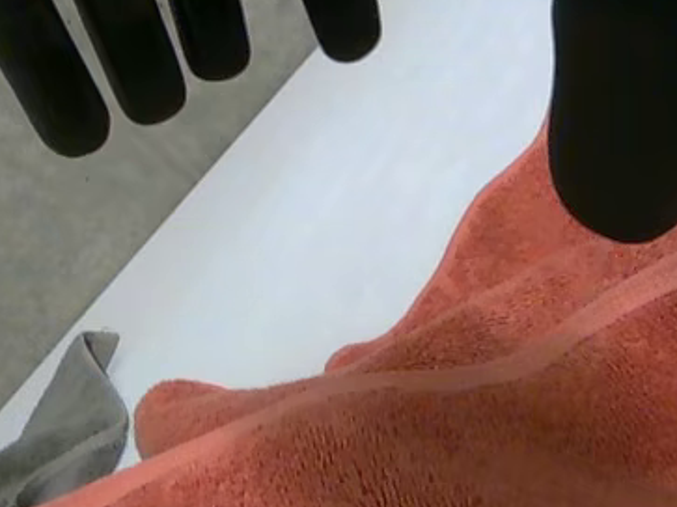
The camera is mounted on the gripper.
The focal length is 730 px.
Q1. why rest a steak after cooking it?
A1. so it keeps its juices

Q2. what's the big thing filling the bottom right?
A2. orange-red towel

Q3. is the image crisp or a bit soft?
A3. a bit soft

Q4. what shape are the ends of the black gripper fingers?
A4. rounded

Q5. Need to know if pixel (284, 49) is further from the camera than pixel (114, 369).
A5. yep

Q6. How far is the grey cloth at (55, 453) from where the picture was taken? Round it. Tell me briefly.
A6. Roughly 47 cm.

